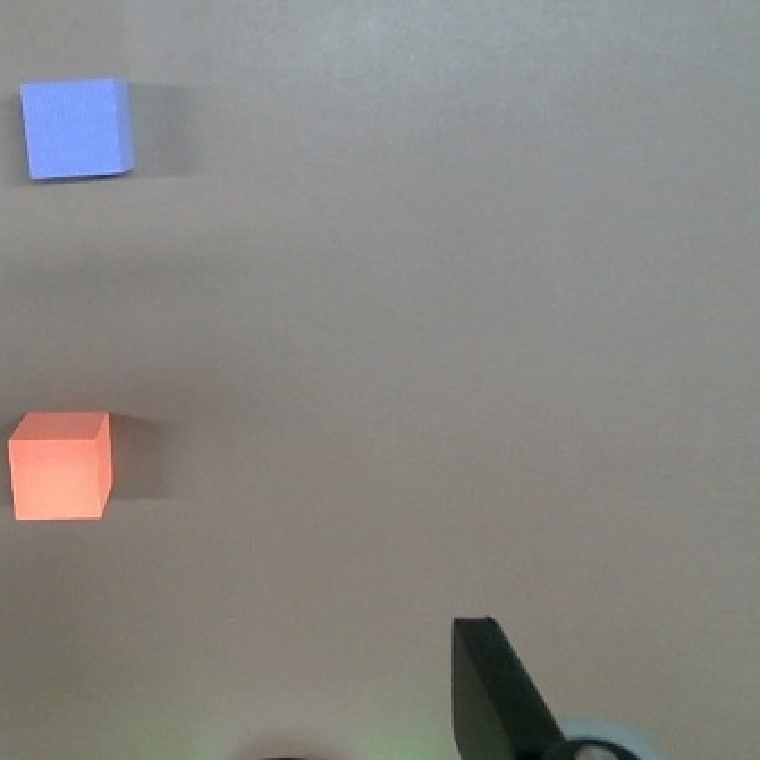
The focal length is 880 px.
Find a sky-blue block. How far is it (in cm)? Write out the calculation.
Position in the image: (78, 121)
Opposite edges: (26, 132), (130, 125)
Apparent size = √((130 − 26)² + (132 − 125)²) = 104 px
Actual size ≈ 6.8 cm
Distance = focal length × actual size ÷ apparent size = 880 × 6.8 ÷ 104 = 57.5 cm
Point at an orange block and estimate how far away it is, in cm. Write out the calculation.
Position in the image: (57, 448)
Opposite edges: (59, 413), (62, 517)
Apparent size = √((62 − 59)² + (517 − 413)²) = 104 px
Actual size ≈ 7.6 cm
Distance = focal length × actual size ÷ apparent size = 880 × 7.6 ÷ 104 = 64.3 cm
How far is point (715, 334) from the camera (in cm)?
64.7
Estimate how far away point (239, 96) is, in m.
0.61
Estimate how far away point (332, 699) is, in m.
0.73
